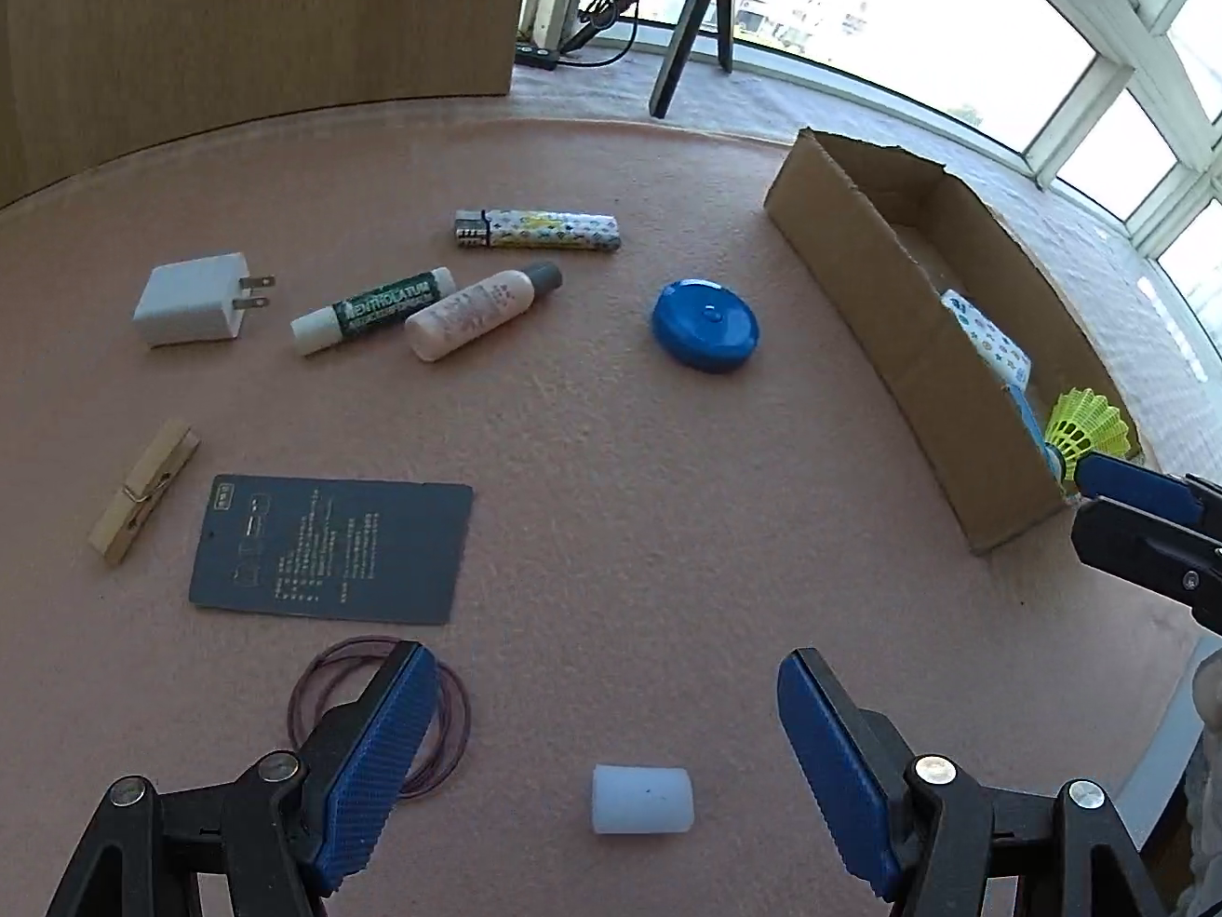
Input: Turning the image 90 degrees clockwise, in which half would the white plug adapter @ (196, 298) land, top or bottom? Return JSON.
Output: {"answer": "top"}
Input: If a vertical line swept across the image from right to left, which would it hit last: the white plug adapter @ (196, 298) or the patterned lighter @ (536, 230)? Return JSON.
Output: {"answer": "the white plug adapter"}
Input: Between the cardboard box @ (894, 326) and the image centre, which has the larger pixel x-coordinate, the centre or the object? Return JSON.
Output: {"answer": "the object"}
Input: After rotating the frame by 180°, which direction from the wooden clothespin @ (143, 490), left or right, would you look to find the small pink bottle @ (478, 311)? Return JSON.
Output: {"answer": "left"}
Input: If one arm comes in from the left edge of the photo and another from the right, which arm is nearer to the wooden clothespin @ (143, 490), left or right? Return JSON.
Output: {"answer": "left"}
